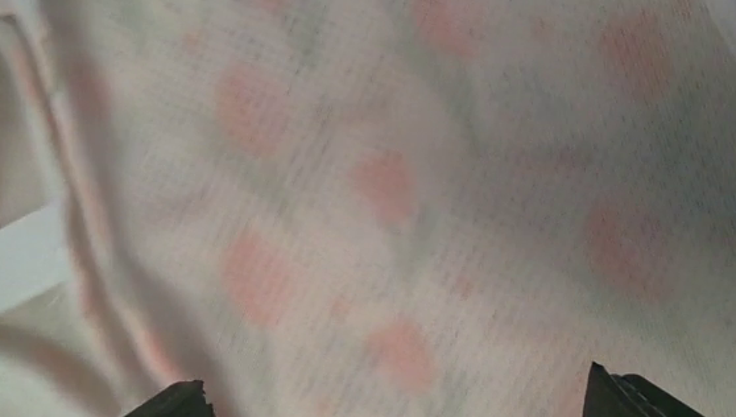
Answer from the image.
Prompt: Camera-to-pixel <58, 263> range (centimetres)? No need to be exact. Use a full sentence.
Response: The z-distance from the camera to pixel <58, 263> is 17 centimetres.

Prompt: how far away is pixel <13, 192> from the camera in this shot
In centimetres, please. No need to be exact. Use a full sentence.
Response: The camera sees pixel <13, 192> at a depth of 18 centimetres.

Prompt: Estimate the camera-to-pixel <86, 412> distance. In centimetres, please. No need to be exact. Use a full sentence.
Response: Pixel <86, 412> has a depth from the camera of 17 centimetres.

